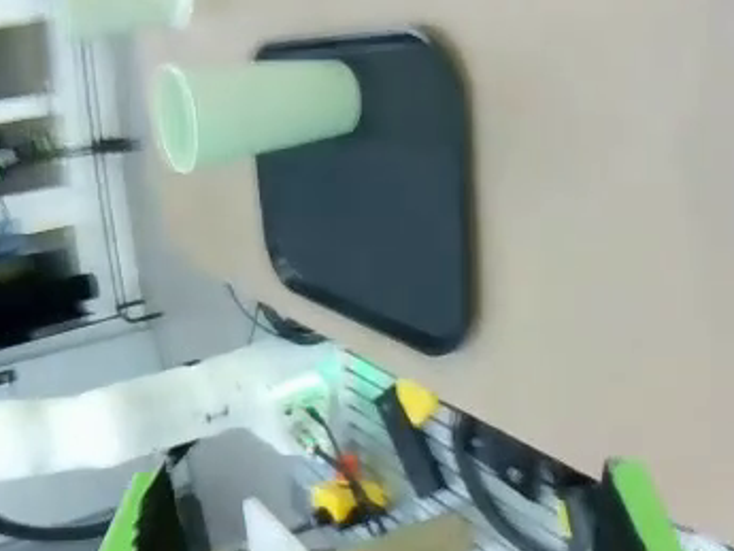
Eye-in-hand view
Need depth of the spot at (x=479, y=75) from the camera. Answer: About 20.7 in.
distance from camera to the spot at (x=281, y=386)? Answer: Roughly 43.2 in from the viewpoint.
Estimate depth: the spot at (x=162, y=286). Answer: Maybe 165.7 in.
